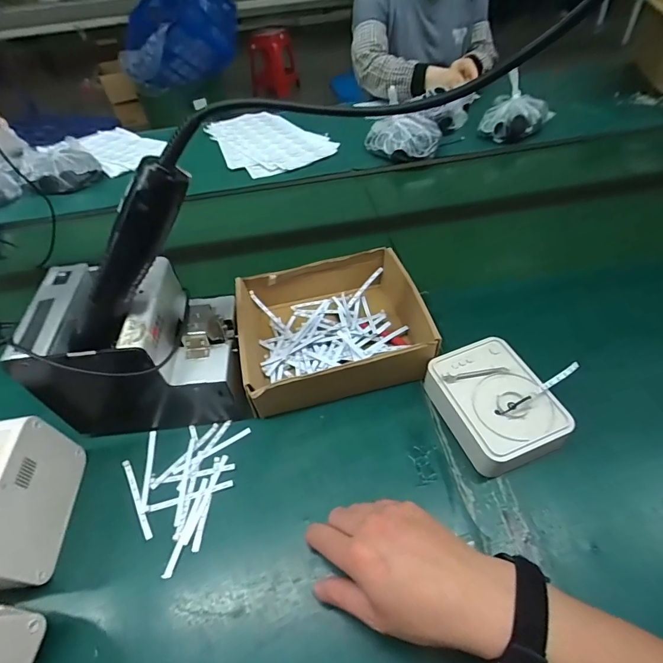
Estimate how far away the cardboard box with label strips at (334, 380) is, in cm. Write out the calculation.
Opposite edges: (239, 361), (433, 320)
Actual size: about 24.6 cm
Apparent size = sqrt((433 - 239)^2 + (361 - 320)^2) = 198 px
Focal length: about 390 px
Distance = focal length * actual size / apparent size = 390 * 24.6 / 198 = 48.5 cm
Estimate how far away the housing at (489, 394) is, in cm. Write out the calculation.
Opposite edges: (461, 347), (534, 459)
Actual size: about 14.0 cm
Apparent size = sqrt((534 - 461)^2 + (459 - 347)^2) = 134 px
Distance = focal length * actual size / apparent size = 390 * 14.0 / 134 = 40.7 cm
